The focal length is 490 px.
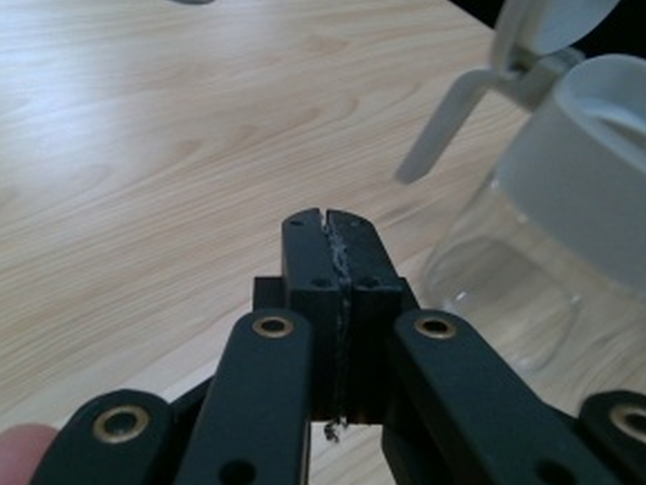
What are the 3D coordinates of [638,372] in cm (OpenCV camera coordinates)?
(14.3, 5.9, 23.6)

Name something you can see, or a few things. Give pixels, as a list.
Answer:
- jar (606, 200)

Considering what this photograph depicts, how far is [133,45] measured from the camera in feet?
0.975

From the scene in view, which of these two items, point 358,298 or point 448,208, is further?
point 448,208

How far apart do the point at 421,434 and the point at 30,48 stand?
0.304 metres

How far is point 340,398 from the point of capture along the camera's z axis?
3.39 inches

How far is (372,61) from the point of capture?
0.366 meters

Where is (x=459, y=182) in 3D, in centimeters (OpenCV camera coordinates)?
(8.0, -3.6, 29.6)

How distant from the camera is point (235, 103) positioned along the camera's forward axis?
286 millimetres

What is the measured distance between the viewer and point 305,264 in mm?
90

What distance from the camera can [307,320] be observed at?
7.7 cm

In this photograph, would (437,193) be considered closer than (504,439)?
No

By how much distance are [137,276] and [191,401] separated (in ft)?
0.444

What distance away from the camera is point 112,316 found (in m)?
0.178

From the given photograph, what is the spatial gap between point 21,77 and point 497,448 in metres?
0.290

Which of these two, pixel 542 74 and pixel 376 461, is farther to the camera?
pixel 542 74

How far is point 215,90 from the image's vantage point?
28.9 cm

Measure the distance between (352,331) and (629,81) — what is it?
17.2cm
